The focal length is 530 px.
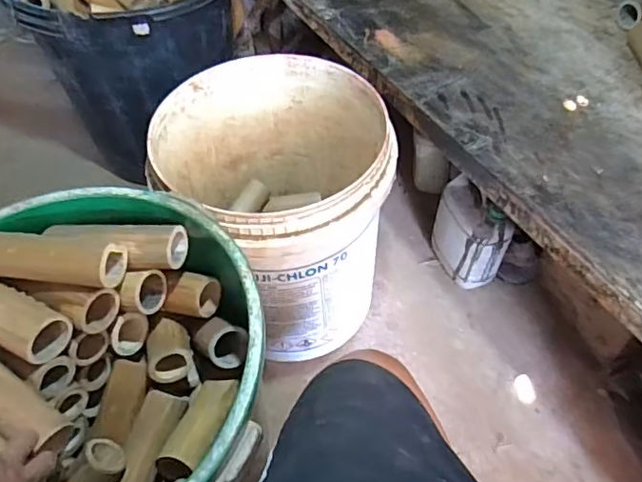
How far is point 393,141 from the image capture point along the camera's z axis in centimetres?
84.7

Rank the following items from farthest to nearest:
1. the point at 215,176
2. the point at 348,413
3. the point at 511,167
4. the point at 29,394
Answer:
1. the point at 215,176
2. the point at 511,167
3. the point at 29,394
4. the point at 348,413

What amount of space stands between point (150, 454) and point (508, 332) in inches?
30.73

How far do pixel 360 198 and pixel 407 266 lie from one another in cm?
53.1

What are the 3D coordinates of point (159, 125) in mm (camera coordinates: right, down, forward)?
(-267, -196, 889)

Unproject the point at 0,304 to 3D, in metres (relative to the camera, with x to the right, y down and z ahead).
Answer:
(-0.371, 0.069, 0.659)

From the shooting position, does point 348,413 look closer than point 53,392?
Yes

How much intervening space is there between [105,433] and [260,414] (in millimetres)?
417

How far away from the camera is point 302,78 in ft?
3.259

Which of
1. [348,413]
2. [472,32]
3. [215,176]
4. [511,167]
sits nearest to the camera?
[348,413]

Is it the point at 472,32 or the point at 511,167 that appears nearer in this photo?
the point at 511,167

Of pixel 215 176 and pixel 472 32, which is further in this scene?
pixel 215 176

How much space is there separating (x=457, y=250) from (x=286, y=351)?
0.427 metres

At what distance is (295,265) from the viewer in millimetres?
830

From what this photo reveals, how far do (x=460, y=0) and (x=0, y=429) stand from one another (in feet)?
3.254

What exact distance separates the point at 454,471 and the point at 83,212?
1.843ft

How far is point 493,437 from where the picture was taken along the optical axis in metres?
1.045

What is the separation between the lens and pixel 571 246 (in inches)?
26.28

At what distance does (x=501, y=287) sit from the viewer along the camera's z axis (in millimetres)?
1220

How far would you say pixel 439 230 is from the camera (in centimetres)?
123.5

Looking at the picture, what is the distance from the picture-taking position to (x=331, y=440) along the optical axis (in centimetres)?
53.6

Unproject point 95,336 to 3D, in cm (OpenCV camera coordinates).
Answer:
(-29.0, 12.0, 72.9)

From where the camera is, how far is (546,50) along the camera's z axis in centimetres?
92.7
